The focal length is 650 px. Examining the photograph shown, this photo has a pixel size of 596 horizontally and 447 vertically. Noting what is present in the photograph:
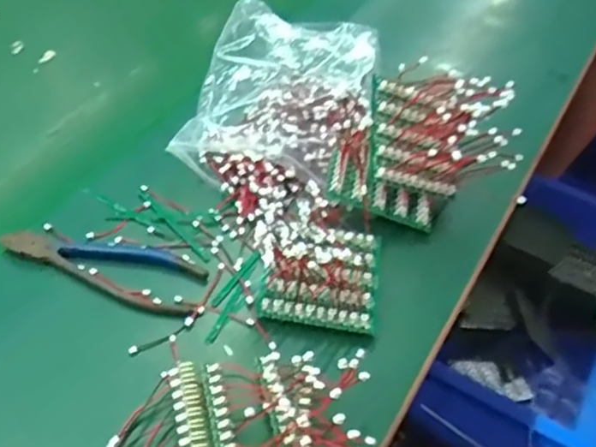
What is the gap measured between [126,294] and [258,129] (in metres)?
0.181

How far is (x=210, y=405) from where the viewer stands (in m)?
0.390

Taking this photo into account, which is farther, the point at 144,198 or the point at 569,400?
the point at 569,400

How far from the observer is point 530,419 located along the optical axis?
2.232 ft

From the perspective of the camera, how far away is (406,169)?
0.503 metres

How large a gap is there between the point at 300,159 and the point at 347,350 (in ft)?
0.524

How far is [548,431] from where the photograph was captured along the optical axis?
676 mm

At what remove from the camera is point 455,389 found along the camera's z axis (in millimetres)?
702

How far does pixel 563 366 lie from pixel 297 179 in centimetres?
57.4

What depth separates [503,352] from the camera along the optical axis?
34.87 inches

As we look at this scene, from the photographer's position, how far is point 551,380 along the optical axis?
0.829 metres

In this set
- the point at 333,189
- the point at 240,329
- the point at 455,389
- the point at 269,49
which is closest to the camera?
the point at 240,329

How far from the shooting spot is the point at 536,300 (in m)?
0.878

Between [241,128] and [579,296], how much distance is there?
22.03 inches

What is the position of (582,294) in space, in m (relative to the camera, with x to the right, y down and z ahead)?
(0.377, 0.094, 0.872)

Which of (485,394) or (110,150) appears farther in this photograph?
(485,394)

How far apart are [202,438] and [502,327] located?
0.606 m

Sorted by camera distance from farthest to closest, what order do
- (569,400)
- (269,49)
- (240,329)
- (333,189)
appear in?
(569,400), (269,49), (333,189), (240,329)

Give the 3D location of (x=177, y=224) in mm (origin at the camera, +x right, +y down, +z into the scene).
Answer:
(-92, 1, 497)

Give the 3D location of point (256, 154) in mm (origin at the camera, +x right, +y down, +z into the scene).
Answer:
(-33, -55, 515)

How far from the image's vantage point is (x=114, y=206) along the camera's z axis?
501 millimetres

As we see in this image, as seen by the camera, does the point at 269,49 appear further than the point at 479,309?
No

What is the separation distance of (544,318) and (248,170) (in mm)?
548
